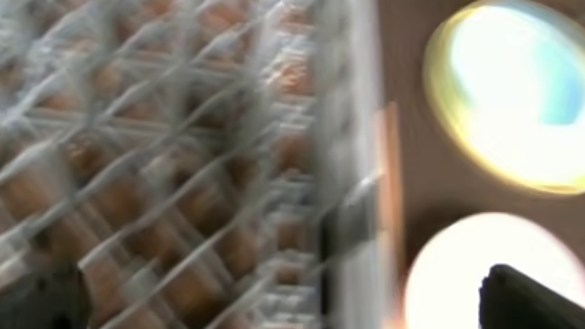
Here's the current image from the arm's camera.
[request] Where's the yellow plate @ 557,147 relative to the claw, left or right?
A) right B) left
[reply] A)
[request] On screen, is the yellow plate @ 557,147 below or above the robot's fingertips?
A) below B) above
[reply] B)
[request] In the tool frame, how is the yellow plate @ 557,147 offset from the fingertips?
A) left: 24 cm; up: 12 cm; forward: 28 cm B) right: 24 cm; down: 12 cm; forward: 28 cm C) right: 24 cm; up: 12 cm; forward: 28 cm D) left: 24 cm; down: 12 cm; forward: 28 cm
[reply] B)
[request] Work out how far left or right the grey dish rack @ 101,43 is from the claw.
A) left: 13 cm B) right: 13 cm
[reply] A)
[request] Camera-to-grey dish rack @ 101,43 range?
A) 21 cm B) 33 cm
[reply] B)
